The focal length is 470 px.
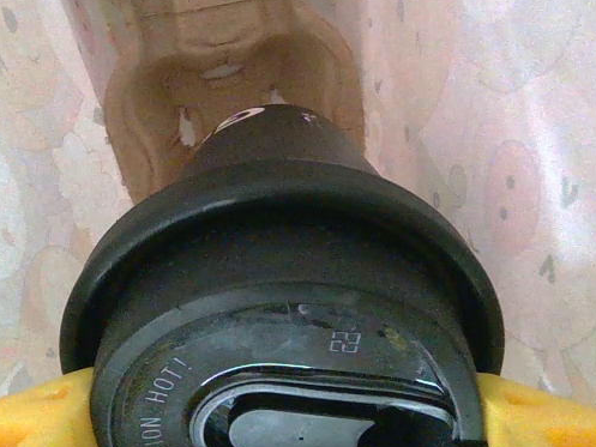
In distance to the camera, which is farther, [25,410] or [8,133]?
[8,133]

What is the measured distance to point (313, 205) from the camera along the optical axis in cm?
7.6

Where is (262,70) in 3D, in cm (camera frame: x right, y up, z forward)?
(-1.5, 6.6, 20.1)

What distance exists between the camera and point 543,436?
0.226 feet

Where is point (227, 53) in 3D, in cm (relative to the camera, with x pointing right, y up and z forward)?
(-2.9, 7.0, 19.3)

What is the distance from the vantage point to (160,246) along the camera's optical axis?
0.079 metres

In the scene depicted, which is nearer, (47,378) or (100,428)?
(100,428)

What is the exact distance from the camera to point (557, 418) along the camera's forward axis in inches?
2.89

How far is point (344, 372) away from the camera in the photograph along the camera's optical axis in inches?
3.00

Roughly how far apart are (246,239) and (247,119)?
70 millimetres

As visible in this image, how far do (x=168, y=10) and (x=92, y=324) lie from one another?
0.461 feet

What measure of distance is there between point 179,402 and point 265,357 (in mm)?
17

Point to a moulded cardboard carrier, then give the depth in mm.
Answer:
(224, 58), 194 mm

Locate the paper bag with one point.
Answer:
(464,106)

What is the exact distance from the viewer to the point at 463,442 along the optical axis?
80 millimetres

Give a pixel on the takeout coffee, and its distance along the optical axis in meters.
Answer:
(284,273), 0.068 meters

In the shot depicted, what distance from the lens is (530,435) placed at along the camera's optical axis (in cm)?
6.9

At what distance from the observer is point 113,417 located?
0.077 m

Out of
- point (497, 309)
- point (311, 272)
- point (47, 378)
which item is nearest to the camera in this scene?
point (311, 272)
